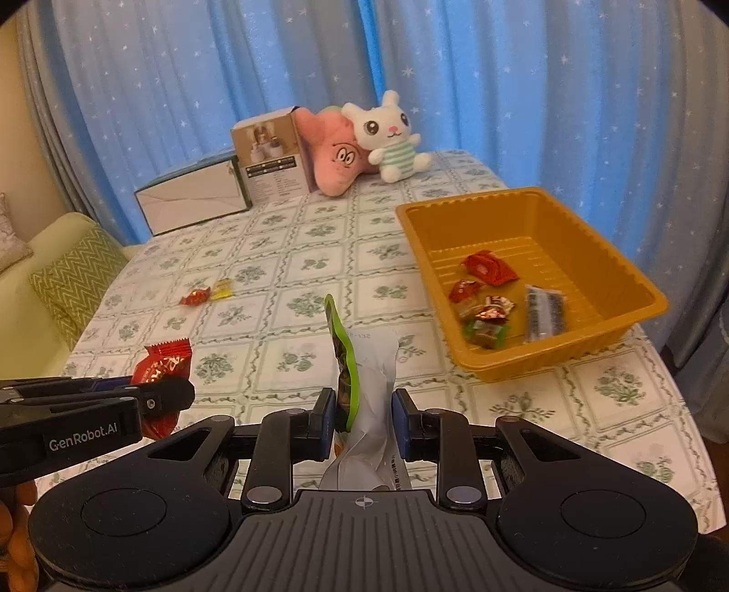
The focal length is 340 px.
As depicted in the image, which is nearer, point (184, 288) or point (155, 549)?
point (155, 549)

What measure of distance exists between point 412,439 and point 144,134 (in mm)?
1374

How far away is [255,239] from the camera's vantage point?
1.857 ft

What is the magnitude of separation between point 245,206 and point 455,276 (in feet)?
1.628

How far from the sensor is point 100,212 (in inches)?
46.88

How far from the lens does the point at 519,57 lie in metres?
0.601

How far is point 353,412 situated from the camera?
0.126 meters

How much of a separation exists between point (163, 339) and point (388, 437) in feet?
1.319

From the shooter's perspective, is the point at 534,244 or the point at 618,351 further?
the point at 534,244

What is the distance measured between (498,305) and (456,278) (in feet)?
0.267

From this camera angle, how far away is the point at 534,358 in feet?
0.802

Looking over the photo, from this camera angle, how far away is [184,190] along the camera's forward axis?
64.4cm

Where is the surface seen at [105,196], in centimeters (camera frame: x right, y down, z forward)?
(-116.7, -53.9, 115.3)

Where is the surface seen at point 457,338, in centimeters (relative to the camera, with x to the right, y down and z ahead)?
(6.9, 1.7, 24.2)

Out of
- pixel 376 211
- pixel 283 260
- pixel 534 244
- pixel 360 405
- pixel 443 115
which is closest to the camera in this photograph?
pixel 360 405

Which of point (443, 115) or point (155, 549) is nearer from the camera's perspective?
point (155, 549)

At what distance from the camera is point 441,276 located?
0.401m

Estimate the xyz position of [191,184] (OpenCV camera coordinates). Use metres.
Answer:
(-0.374, -0.285, 0.638)

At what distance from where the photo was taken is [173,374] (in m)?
0.173

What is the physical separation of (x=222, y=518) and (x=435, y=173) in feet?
2.351

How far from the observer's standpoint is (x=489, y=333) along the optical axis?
11.96 inches

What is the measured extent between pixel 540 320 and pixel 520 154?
71.9 cm

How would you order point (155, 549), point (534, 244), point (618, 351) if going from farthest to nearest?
point (534, 244) > point (618, 351) > point (155, 549)
